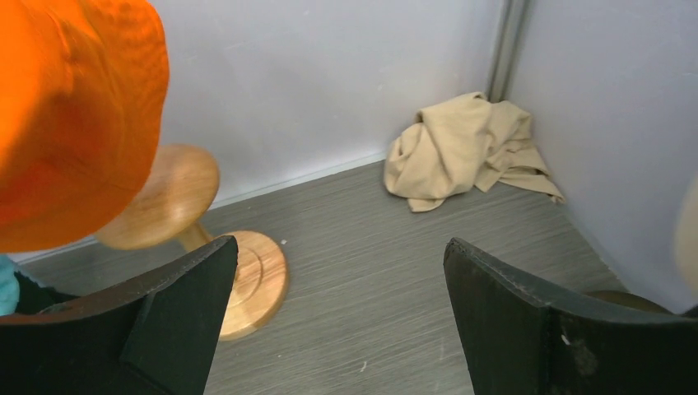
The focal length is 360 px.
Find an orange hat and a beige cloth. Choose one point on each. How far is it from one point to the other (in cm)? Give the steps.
Orange hat: at (73, 114), depth ≈ 17.2 cm
Beige cloth: at (470, 152), depth ≈ 49.8 cm
Difference across the image ≈ 31.0 cm
Depth difference = 49.8 - 17.2 = 32.6 cm
Distance = √(difference across the image² + depth difference²) = √(31.0² + 32.6²) = 45.0 cm
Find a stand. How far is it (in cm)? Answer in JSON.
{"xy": [247, 280], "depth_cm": 46.6}
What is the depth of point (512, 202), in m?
0.521
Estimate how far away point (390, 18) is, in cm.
46.7
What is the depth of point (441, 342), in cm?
41.2
